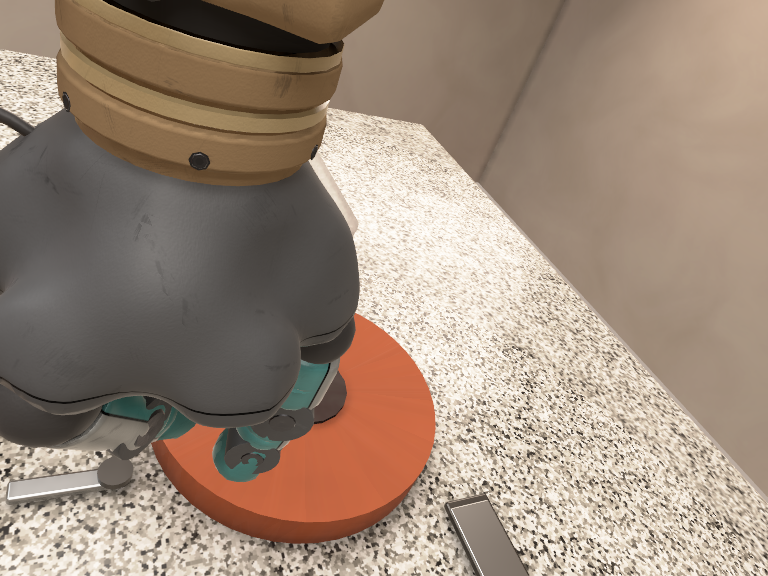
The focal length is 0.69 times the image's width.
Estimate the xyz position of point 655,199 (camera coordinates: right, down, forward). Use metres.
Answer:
(1.101, -0.359, 2.167)

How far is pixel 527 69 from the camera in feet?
9.080

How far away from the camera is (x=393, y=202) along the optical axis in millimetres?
982

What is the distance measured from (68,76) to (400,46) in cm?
256.4

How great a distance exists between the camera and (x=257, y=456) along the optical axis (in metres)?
0.203

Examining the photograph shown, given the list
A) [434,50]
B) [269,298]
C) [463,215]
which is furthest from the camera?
[434,50]

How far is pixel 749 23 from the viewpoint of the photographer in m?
1.860

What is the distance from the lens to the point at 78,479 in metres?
0.418

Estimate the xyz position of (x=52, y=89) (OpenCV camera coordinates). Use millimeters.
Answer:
(-558, -334, 899)

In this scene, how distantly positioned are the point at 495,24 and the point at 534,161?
2.247 ft

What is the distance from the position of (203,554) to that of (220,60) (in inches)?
16.36

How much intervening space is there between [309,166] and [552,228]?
8.741ft

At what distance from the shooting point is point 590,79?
2454 millimetres

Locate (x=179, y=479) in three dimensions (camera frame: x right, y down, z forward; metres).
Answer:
(-0.166, 0.156, 0.435)

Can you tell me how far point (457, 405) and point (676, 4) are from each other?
86.50 inches

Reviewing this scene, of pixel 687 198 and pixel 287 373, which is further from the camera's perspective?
pixel 687 198

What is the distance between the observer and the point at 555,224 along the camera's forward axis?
2635mm

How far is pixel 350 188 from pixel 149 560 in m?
0.698

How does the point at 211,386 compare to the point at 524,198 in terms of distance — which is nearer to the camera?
the point at 211,386

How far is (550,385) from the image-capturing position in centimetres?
71.3

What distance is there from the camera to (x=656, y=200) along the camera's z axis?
2163 mm

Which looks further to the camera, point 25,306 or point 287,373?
point 287,373

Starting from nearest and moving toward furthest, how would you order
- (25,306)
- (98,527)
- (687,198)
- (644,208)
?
(25,306) → (98,527) → (687,198) → (644,208)
